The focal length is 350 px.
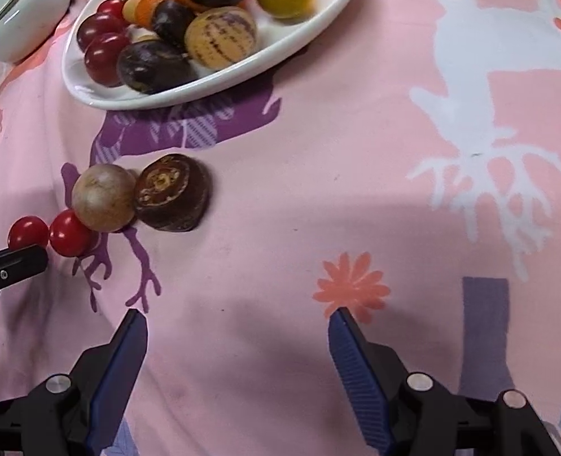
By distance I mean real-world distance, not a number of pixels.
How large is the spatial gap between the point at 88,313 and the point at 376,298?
165 mm

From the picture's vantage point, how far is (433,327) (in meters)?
0.14

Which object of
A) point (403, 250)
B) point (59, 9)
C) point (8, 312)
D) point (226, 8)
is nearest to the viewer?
point (403, 250)

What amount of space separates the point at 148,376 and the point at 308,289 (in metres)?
0.10

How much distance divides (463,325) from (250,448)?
0.11 m

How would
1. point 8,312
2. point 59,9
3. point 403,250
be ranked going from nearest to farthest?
1. point 403,250
2. point 8,312
3. point 59,9

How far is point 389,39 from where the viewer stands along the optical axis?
0.588 feet

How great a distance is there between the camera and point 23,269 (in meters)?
0.17

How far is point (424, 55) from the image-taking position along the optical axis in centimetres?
17.0

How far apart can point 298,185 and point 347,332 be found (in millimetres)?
87

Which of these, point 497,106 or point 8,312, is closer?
point 497,106

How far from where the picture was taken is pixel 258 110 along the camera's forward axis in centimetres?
18.9

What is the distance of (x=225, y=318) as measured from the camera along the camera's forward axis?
0.16 m

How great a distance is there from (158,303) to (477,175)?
0.17 m

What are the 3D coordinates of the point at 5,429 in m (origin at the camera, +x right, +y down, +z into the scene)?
(-0.063, 0.048, 0.052)

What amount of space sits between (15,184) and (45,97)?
0.09m

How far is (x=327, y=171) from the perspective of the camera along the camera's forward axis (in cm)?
16.9

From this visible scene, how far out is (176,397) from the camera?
0.508 ft

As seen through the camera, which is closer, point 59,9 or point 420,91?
point 420,91

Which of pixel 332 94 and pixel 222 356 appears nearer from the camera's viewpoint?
pixel 222 356

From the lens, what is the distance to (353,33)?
187 mm

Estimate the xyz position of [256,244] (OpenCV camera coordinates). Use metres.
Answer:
(-0.012, 0.008, 0.169)

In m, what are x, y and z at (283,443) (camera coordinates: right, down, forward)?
(0.004, 0.098, 0.137)
